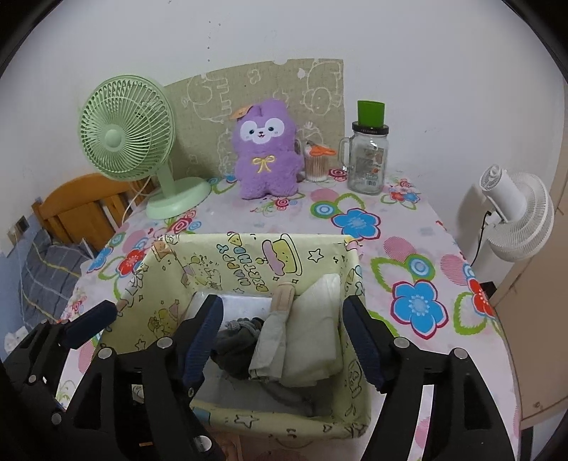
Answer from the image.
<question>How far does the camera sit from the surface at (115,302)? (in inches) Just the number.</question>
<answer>10</answer>
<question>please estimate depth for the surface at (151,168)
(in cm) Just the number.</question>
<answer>35</answer>
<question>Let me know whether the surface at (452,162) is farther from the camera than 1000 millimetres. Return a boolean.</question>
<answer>false</answer>
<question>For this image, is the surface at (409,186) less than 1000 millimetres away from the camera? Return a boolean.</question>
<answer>true</answer>
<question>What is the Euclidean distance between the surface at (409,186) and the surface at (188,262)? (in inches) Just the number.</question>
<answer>19</answer>
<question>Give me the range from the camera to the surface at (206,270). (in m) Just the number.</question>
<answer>0.22</answer>
